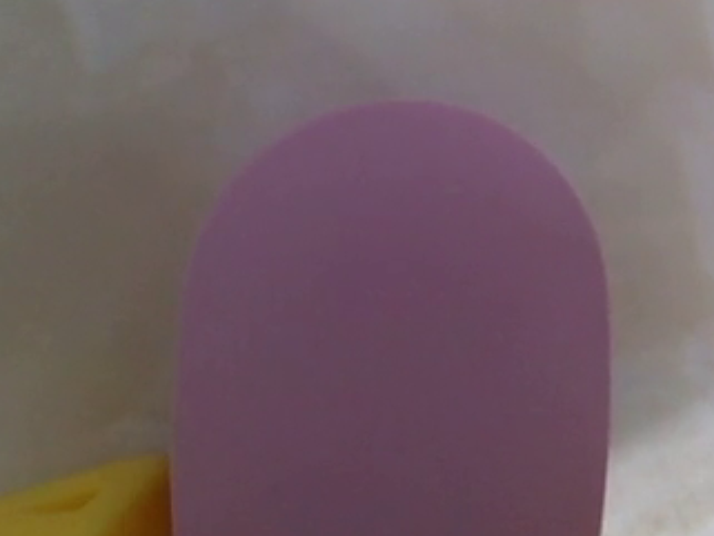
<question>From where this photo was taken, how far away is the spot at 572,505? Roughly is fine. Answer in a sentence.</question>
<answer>Its depth is about 8 cm.</answer>
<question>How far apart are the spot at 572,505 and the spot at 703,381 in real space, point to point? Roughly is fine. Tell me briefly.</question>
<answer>Roughly 4 cm.</answer>
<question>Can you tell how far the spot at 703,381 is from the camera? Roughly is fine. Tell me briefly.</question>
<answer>11 cm or so.</answer>
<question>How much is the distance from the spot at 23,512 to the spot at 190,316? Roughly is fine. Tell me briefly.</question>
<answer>approx 2 cm</answer>
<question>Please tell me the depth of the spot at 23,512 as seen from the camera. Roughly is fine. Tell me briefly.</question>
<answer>Roughly 8 cm from the viewpoint.</answer>
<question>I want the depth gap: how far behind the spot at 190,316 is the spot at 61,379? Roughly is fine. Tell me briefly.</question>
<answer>Roughly 2 cm.</answer>
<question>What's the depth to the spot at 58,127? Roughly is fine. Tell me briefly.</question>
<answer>Close to 10 cm.</answer>
